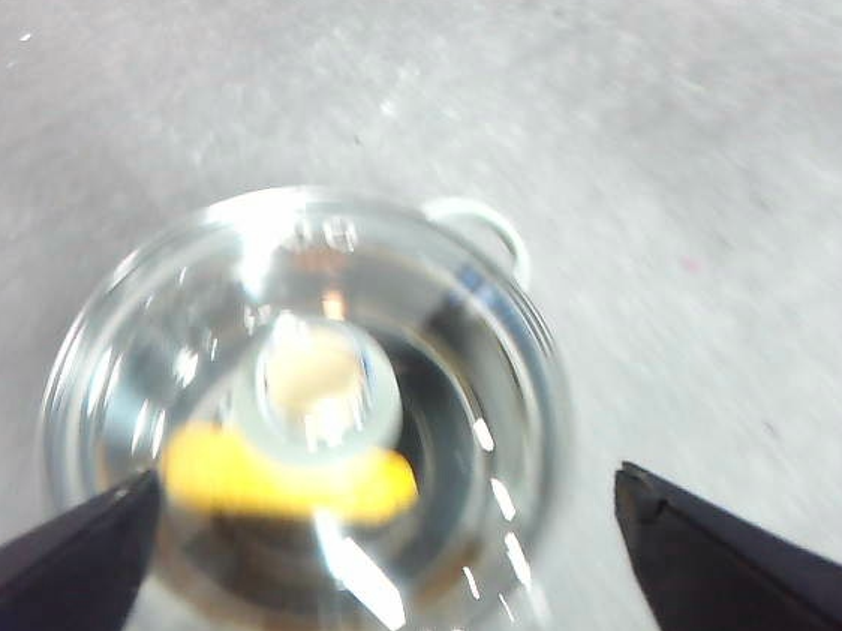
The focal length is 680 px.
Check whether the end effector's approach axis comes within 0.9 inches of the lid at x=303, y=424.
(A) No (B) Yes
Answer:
(A)
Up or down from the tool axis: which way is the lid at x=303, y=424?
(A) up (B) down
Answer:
(B)
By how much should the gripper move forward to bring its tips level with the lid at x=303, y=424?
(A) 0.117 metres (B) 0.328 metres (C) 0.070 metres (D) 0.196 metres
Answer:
(A)
